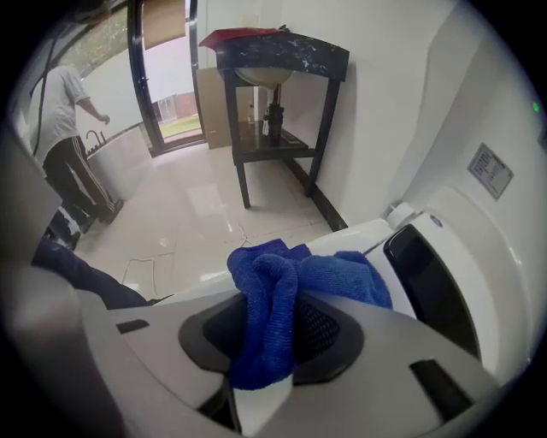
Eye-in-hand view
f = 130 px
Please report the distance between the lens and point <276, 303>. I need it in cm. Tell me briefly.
It's roughly 7.9 cm from the lens.
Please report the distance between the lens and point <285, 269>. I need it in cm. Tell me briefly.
Approximately 9.3 cm.
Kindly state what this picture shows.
The picture shows a wide-angle view of a gripper grasping a blue cloth in a tiled room, with a dark washstand and a standing person in the background.
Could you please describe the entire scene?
In the foreground, a grey gripper with dark pads holds a blue cloth near a white fixture with a black panel. Beyond it, a dark, worn stand with a basin is positioned by a white wall on a shiny tiled floor. On the left, a person in a light shirt and dark striped trousers stands beside a white tub-like fixture near a glass door.
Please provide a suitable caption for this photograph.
A robotic gripper holds a blue cloth in a bright, white-walled room.
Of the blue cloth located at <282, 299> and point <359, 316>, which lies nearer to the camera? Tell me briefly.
Point <359, 316>.
